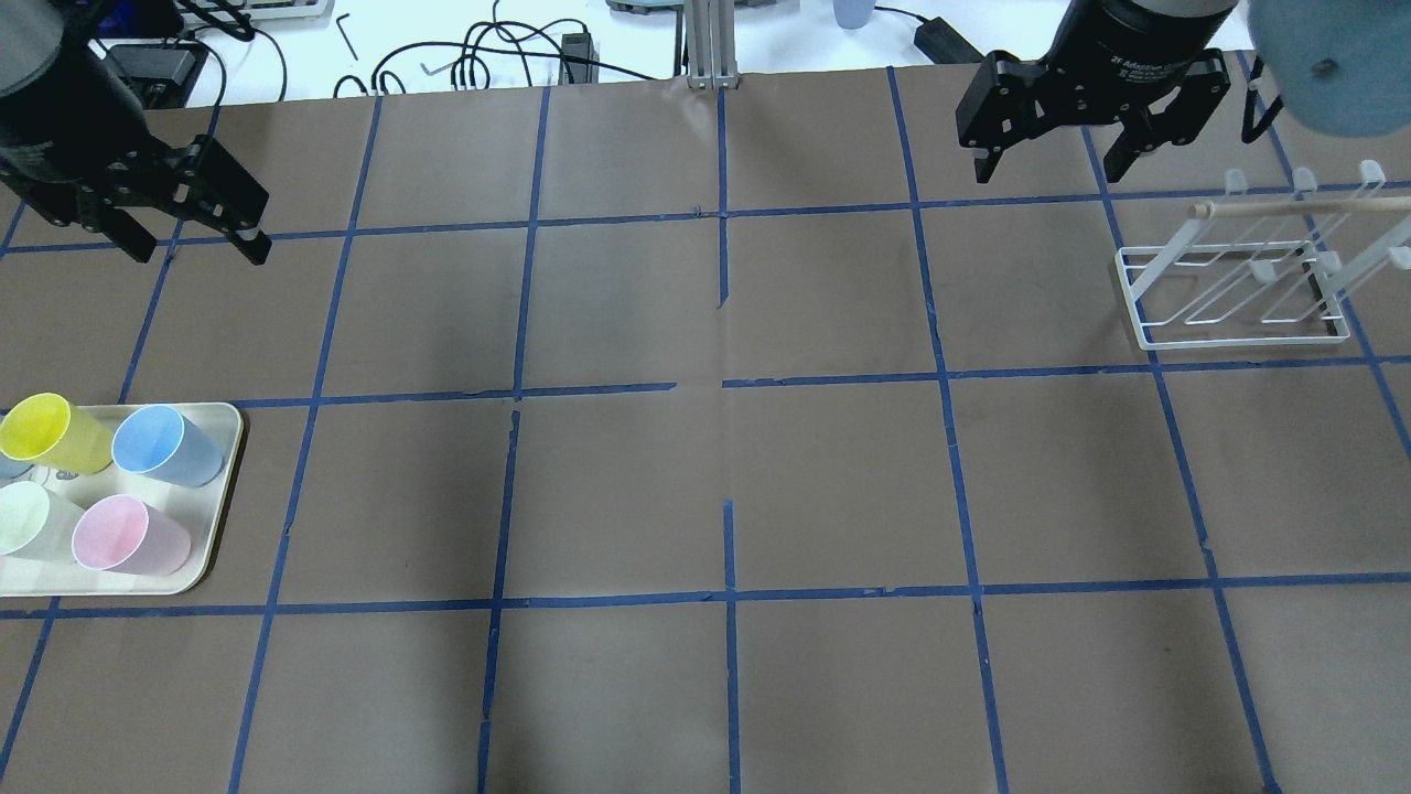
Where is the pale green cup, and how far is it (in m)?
(35, 522), 0.791 m
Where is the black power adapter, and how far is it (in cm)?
(936, 39), 116.3 cm
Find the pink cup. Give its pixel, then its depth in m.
(121, 533), 0.810 m
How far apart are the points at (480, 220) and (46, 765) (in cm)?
72.7
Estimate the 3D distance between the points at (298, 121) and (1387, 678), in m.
1.433
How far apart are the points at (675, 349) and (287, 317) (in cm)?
48.6
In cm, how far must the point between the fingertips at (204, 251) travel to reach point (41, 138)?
14.9
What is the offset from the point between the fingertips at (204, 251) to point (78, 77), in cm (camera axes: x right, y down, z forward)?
2.2, -6.9, -13.9
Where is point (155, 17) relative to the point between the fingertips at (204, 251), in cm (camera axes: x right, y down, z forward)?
3.6, -12.2, -9.9
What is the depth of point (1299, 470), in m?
0.807
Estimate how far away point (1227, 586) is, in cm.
76.8
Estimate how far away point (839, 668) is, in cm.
75.0
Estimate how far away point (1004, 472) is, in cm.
82.7
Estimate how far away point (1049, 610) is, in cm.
76.4
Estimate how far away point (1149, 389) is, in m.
0.856
